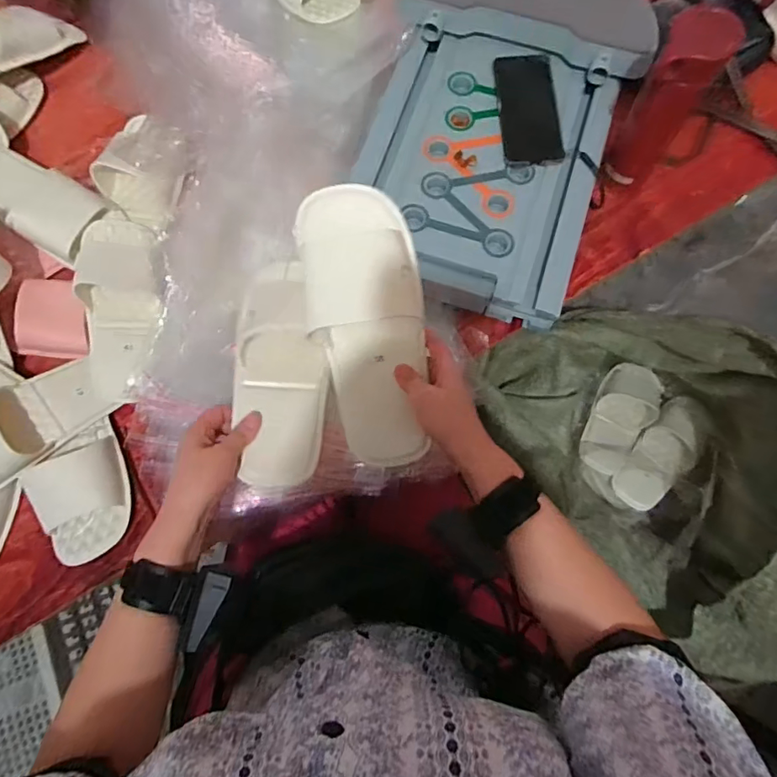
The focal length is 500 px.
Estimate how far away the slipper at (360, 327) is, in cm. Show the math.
Edges: (347, 184), (386, 468)
Physical size parallel to the image plane ≈ 28.8 cm
Size in the image = √((386 - 347)² + (468 - 184)²) = 287 px
Distance from the camera = focal length × physical size / size in the image = 500 × 28.8 / 287 = 50.2 cm
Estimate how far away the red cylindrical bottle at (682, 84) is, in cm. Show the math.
Edges: (725, 9), (607, 175)
Physical size parallel to the image plane ≈ 24.3 cm
Size in the image = √((725 - 607)² + (175 - 9)²) = 204 px
Distance from the camera = focal length × physical size / size in the image = 500 × 24.3 / 204 = 59.6 cm
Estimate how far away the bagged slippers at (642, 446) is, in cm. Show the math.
Edges: (689, 399), (611, 504)
Physical size parallel to the image plane ≈ 24.8 cm
Size in the image = √((689 - 611)² + (504 - 399)²) = 131 px
Distance from the camera = focal length × physical size / size in the image = 500 × 24.8 / 131 = 94.7 cm
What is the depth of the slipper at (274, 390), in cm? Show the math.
Edges: (288, 262), (274, 492)
Physical size parallel to the image plane ≈ 25.8 cm
Size in the image = √((288 - 274)² + (492 - 262)²) = 230 px
Distance from the camera = focal length × physical size / size in the image = 500 × 25.8 / 230 = 56.1 cm
